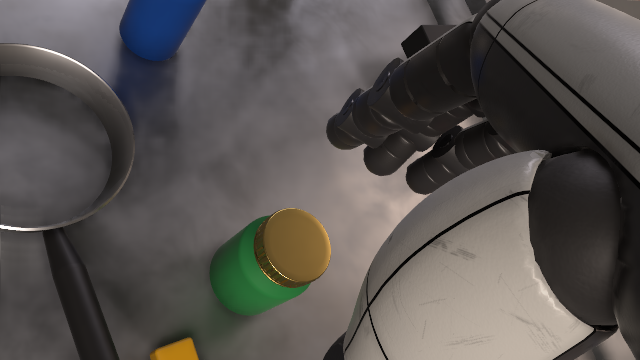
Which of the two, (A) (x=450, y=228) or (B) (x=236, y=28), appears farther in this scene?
(B) (x=236, y=28)

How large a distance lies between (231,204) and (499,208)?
426 mm

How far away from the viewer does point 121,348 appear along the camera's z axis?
1.372 feet

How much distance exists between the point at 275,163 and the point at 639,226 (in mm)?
478

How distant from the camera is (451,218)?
0.353 feet

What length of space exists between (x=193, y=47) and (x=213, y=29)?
35mm

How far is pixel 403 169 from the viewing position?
2.116 feet

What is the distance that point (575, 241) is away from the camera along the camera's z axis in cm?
9.4

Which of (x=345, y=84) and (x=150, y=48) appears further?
(x=345, y=84)

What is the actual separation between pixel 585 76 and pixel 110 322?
39.3cm

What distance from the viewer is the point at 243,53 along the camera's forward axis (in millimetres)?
589

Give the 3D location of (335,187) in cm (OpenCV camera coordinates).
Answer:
(1.6, 0.8, 58.3)

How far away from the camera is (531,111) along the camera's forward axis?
12.1 centimetres

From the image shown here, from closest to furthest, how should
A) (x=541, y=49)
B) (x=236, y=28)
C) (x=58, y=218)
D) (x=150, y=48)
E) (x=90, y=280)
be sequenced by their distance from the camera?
1. (x=541, y=49)
2. (x=90, y=280)
3. (x=58, y=218)
4. (x=150, y=48)
5. (x=236, y=28)

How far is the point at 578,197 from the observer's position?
9.5 centimetres

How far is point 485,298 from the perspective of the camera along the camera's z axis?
10.2cm

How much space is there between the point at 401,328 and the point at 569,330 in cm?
3.1

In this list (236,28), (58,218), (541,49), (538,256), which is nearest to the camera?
(538,256)

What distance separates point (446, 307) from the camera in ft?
0.35

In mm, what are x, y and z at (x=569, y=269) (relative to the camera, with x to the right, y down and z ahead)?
(41, 15, 95)

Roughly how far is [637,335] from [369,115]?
162 mm

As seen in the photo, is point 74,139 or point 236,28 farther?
point 236,28

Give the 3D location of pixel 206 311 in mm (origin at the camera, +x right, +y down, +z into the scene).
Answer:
(-91, 106, 462)
